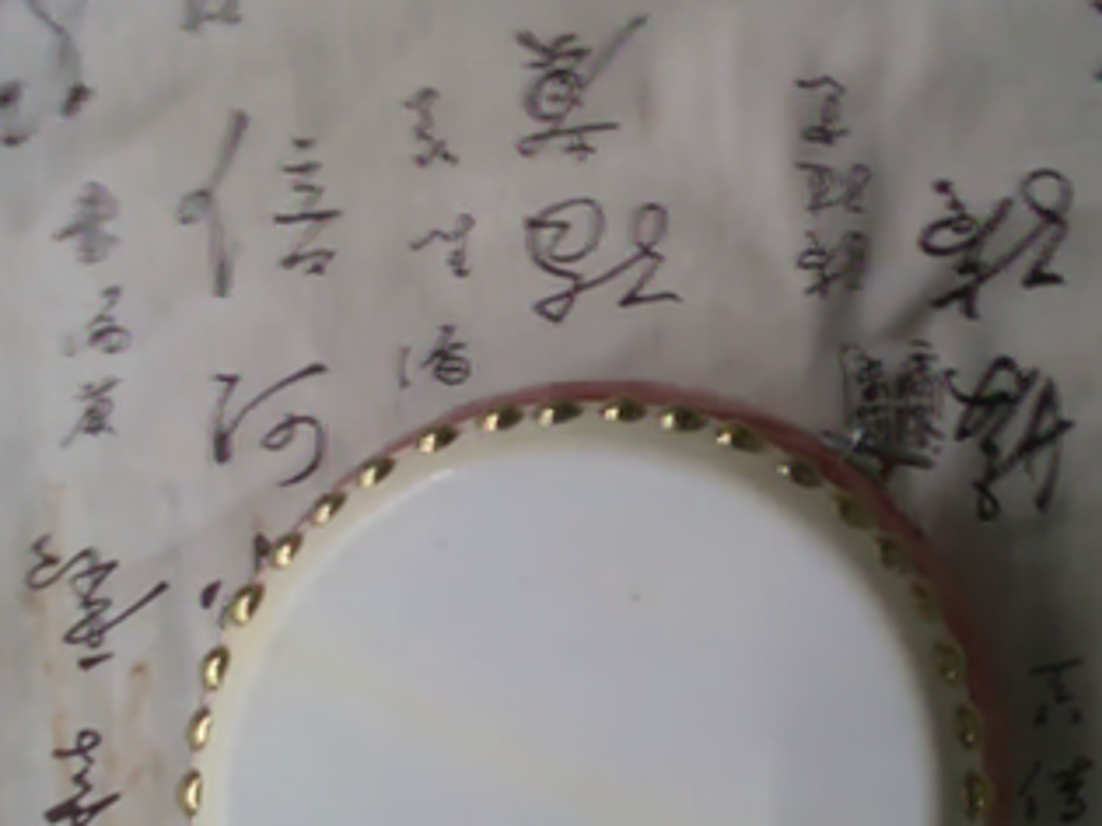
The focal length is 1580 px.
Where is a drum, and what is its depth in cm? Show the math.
Location: (585, 785)
Edges: (189, 738), (983, 720)
Span in pixels = √((983 - 189)² + (738 - 720)²) = 794 px
Real span ≈ 16.1 cm
Distance from the camera = focal length · real span / span in pixels = 1580 · 16.1 / 794 = 32.0 cm
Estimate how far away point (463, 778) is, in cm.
31.2
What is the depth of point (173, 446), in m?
0.439
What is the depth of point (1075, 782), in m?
0.417
